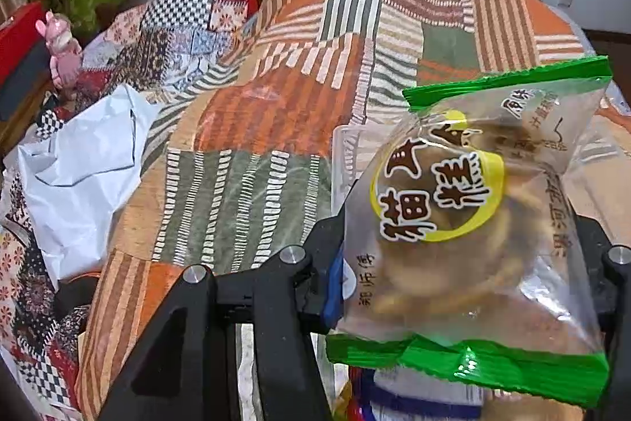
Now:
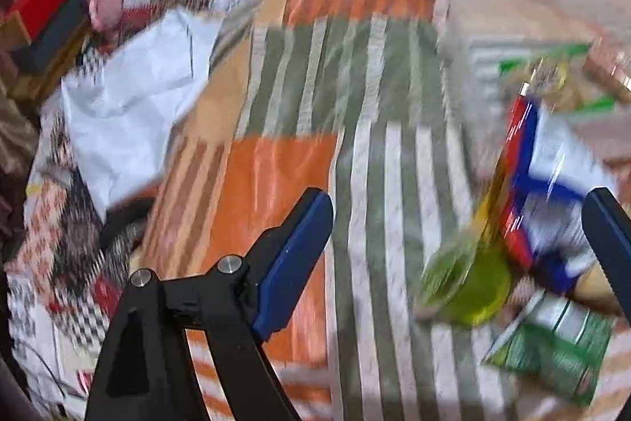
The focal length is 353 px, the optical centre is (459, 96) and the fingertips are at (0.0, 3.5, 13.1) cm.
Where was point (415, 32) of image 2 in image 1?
[313, 174]
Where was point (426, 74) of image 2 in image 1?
[320, 220]
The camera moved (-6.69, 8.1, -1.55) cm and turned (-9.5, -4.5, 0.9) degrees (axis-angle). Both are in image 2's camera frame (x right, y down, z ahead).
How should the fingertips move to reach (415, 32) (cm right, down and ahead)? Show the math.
Same point in image 1: (313, 174)
Lens distortion: noticeable, but triangulation still works here
Corrected for the turn = (313, 174) rotated by (9.5, 4.5, -0.9) degrees = (348, 115)
Parallax in y = 115 - 32 = 83 px
Pixels from centre = 115 - 96 = 19 px
Depth = (focal length · move down - pixels from centre · move ahead) / parallax = (353 · 8.1 - 19 · (-1.55)) / 83 = (2859.3 - (-29.45)) / 83 = 2888.75 / 83 = 34.8 cm
Right of the camera = (x - centre x) · depth / focal length = (415 - 459) · 34.8 / 353 = -4.3 cm
Down from the camera = (y - centre y) · depth / focal length = (32 - 96) · 34.8 / 353 = -6.3 cm
From the fingertips = (right, down, depth) - fingertips = (-4.3, -6.3, 34.8) - (0.0, 3.5, 13.1) = (-4.3, -9.8, 21.7) cm
Between the fingers? no
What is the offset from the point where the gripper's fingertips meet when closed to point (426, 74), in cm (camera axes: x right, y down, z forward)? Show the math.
Same point in image 1: (320, 220)
Lens distortion: too large to triangulate
Estimated depth ≈ 31.6 cm
Right of the camera = (x - centre x) · depth / focal length = (426 - 459) · 31.6 / 353 = -3.0 cm
Down from the camera = (y - centre y) · depth / focal length = (74 - 96) · 31.6 / 353 = -2.0 cm
From the fingertips = (right, down, depth) - fingertips = (-3.0, -2.0, 31.6) - (0.0, 3.5, 13.1) = (-3.0, -5.5, 18.5) cm
Between the fingers? no
